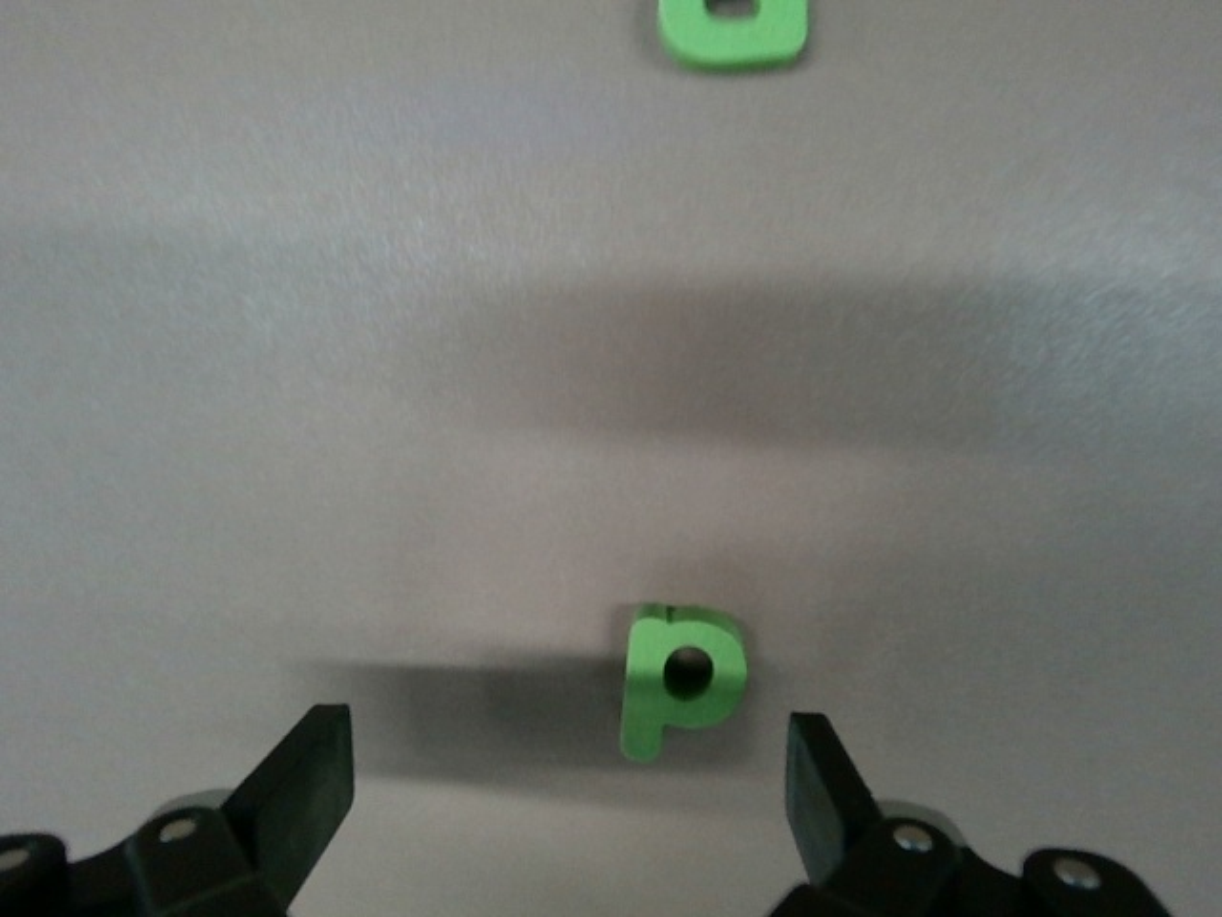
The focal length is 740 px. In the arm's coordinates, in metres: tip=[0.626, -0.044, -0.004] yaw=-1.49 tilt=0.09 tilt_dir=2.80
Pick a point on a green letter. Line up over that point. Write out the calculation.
Green letter: pixel (684, 677)
Going straight down, the gripper lands at: (570, 746)
Offset right in the image ~ 0.025 m
Offset up in the image ~ 0.019 m
Image right, in the arm's axes = (cos(yaw), sin(yaw)) = (cos(-1.49), sin(-1.49)) = (0.081, -0.997)
Image up, in the arm's axes = (-sin(yaw), cos(yaw)) = (0.997, 0.081)
Move = offset right * image right + offset up * image up = 0.025 * (0.081, -0.997) + 0.019 * (0.997, 0.081) = (0.021, -0.023) m
Goal = tip + move = (0.626, -0.044) + (0.021, -0.023) = (0.647, -0.067) m
Length of the move = sqrt(0.021**2 + (-0.023)**2) = 0.031 m
Lined up before moving (within 0.02 m)? 0.031 >= 0.02, so no
